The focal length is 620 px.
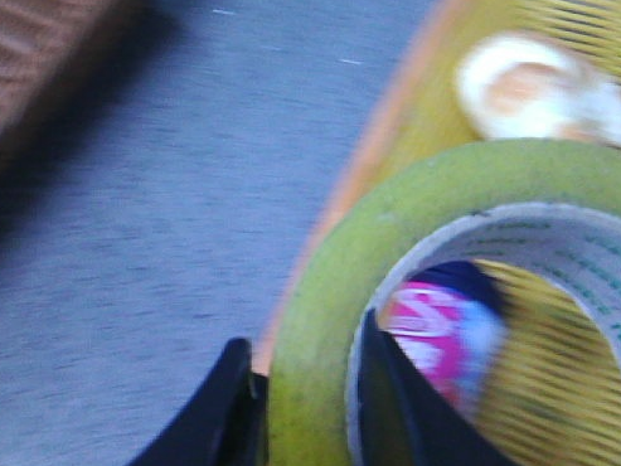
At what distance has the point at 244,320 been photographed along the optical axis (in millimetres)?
323

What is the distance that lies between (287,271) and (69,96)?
0.18 metres

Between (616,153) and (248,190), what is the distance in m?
0.27

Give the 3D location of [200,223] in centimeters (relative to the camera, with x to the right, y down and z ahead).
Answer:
(-6.2, -0.5, 34.9)

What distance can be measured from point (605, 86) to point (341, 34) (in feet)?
0.55

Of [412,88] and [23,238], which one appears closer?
[412,88]

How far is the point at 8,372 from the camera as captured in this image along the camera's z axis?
1.031 feet

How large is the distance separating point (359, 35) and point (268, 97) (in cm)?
7.7

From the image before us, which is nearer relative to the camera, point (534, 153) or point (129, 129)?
point (534, 153)

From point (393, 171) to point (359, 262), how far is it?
0.20 m

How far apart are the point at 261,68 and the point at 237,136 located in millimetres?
55

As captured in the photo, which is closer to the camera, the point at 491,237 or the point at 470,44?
the point at 491,237

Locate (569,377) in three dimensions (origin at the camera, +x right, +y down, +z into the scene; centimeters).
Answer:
(12.3, 6.8, 30.1)

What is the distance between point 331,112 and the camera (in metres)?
0.38

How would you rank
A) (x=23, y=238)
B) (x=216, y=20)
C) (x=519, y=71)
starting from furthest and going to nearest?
(x=216, y=20) > (x=23, y=238) > (x=519, y=71)

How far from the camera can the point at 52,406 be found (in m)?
0.31

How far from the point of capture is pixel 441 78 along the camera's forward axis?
0.31 metres

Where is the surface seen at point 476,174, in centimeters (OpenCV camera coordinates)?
(2.8, -1.0, 10.7)

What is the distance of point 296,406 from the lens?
97 mm

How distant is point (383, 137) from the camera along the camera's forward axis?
294 mm

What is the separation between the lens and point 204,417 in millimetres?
86

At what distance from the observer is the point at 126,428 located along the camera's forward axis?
0.988 feet

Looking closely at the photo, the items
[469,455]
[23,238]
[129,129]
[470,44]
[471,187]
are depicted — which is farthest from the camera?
[129,129]
